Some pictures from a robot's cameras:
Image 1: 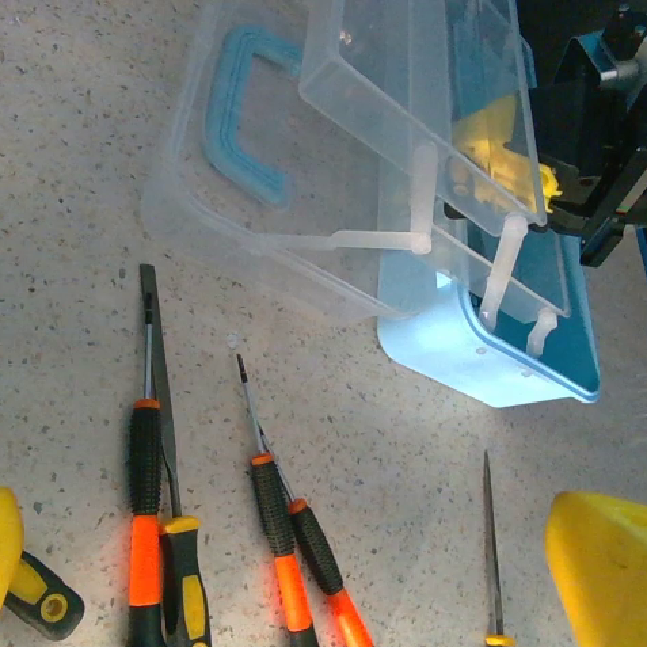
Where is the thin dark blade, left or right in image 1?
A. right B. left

A

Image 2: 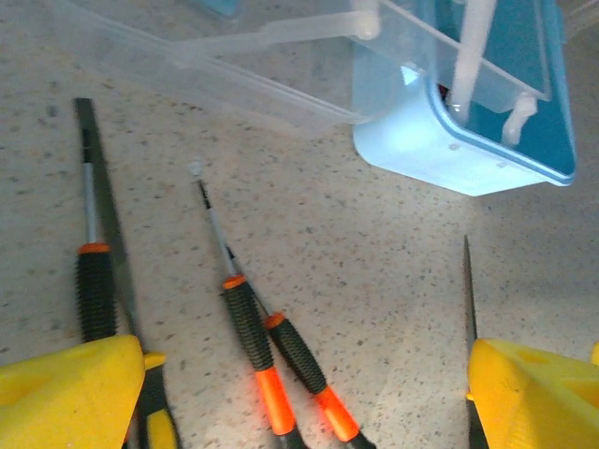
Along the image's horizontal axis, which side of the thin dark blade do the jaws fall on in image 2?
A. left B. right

B

